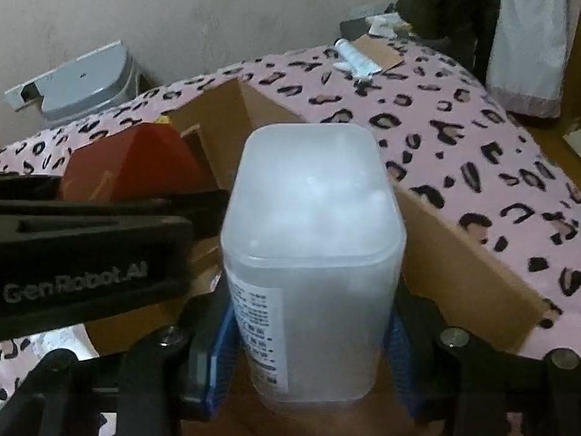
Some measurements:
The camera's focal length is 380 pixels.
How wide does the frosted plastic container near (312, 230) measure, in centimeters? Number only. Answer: 3.8
